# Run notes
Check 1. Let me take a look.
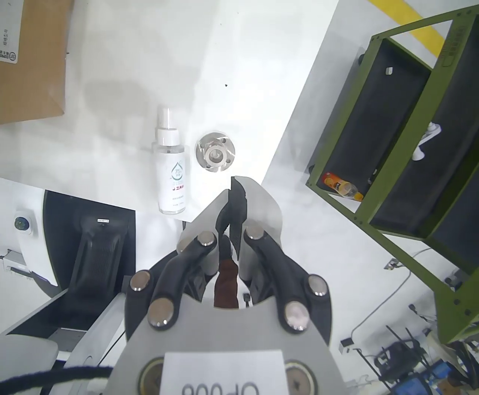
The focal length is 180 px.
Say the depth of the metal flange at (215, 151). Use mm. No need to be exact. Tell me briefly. About 246 millimeters from the camera.
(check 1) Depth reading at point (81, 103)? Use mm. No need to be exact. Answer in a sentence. It's roughly 218 millimeters from the lens.
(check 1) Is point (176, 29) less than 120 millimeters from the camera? no
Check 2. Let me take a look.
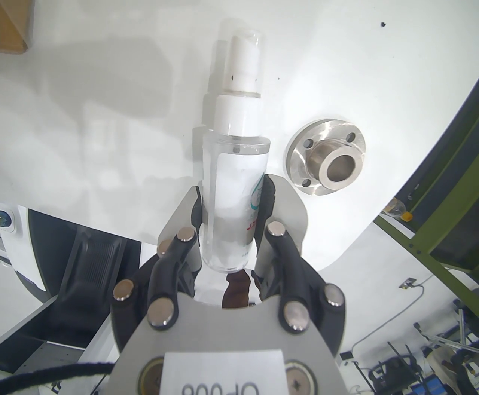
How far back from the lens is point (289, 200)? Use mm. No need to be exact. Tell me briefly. 100 millimeters, roughly.
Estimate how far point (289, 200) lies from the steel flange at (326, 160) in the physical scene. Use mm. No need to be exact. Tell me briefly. Around 37 millimeters.
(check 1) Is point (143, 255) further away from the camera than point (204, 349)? yes
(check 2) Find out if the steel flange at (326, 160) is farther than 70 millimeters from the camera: yes
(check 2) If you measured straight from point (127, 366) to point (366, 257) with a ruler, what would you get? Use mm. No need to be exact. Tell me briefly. Roughly 1475 millimeters in a straight line.
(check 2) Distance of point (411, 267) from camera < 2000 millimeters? yes
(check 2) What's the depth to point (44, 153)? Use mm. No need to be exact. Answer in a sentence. Its depth is about 122 millimeters.
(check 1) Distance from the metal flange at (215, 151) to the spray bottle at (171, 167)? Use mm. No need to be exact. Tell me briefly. Somewhere around 61 millimeters.
